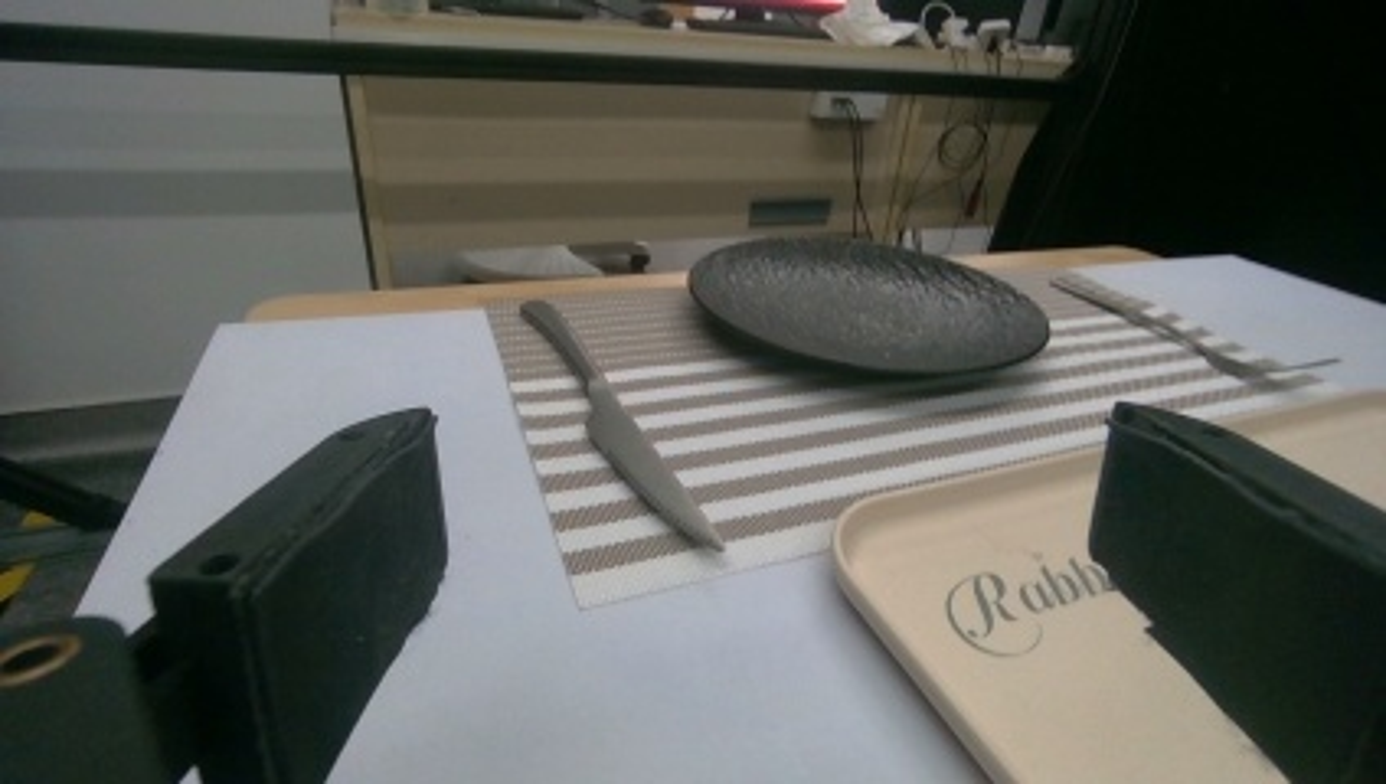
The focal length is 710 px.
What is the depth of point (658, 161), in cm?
148.0
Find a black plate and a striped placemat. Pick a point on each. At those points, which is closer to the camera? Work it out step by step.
Black plate: at (864, 305), depth ≈ 44.0 cm
Striped placemat: at (786, 436), depth ≈ 31.2 cm
Comparison: 31.2 < 44.0
Answer: striped placemat
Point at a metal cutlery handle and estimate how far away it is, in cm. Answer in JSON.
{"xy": [540, 315], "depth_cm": 39.8}
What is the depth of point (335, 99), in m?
1.18
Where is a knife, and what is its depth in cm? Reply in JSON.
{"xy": [612, 432], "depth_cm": 30.0}
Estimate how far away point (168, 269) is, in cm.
120.4
